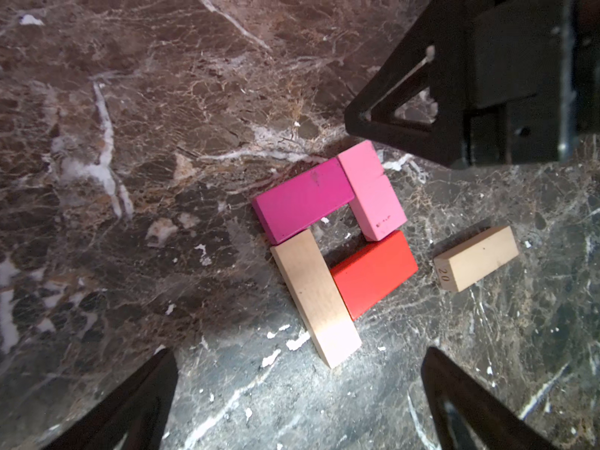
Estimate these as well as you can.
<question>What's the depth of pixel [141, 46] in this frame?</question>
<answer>It's roughly 144mm from the lens.</answer>
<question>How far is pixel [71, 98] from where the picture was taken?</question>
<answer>It's 130mm away.</answer>
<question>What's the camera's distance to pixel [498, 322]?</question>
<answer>I'd say 219mm.</answer>
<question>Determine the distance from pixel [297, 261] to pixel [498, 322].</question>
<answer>I'd say 193mm.</answer>
